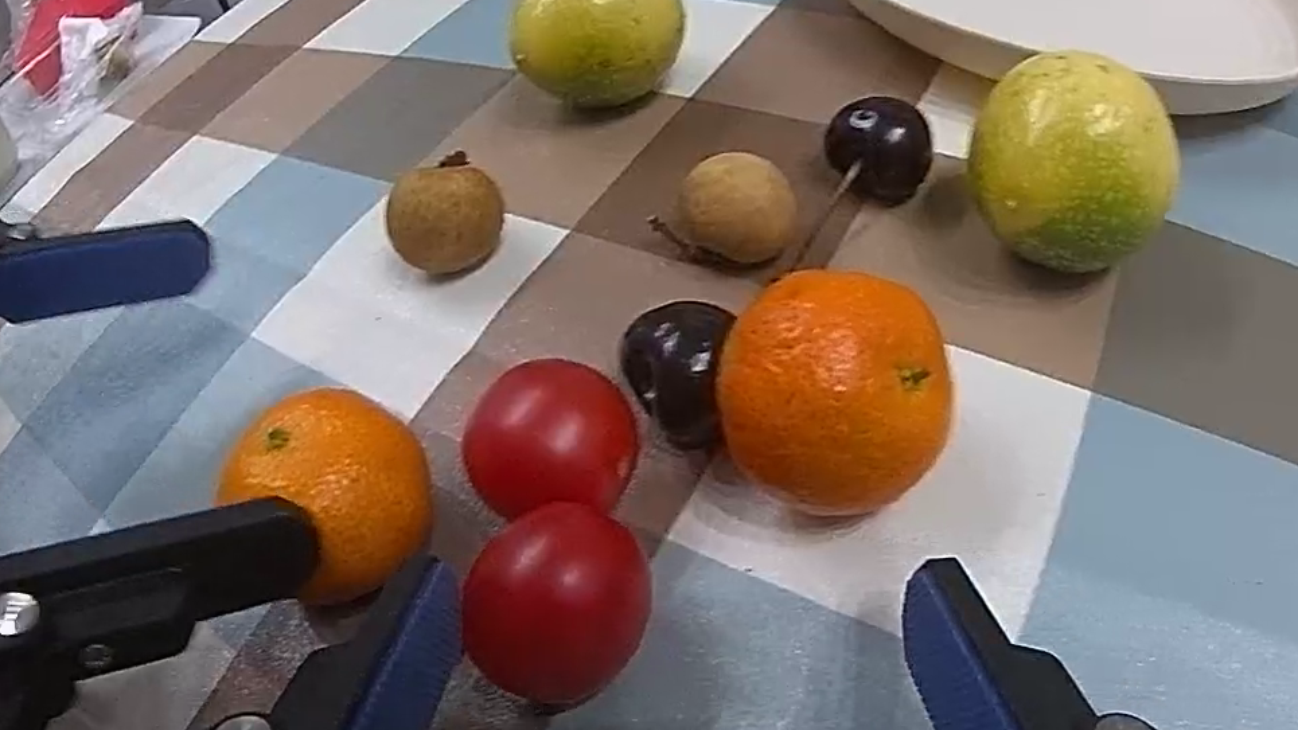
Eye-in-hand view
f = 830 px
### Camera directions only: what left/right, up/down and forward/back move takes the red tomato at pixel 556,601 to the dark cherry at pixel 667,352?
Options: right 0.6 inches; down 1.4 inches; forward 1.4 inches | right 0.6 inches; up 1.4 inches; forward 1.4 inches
right 0.6 inches; up 1.4 inches; forward 1.4 inches

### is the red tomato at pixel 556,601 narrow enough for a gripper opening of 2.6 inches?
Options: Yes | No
Yes

